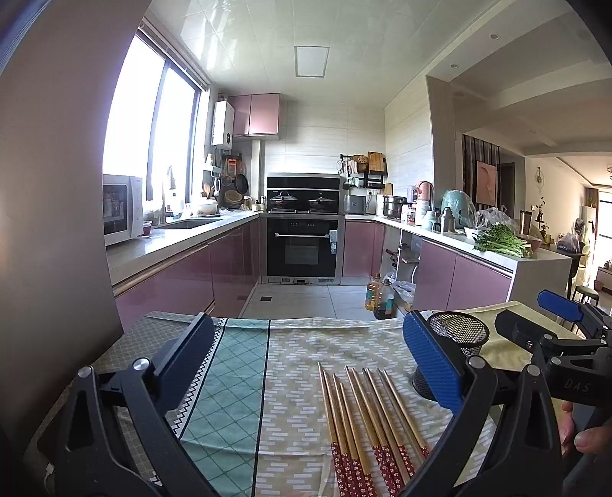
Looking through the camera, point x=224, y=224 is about 4.5 feet away.
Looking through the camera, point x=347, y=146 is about 9.5 feet away.
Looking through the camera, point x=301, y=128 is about 9.3 feet away.
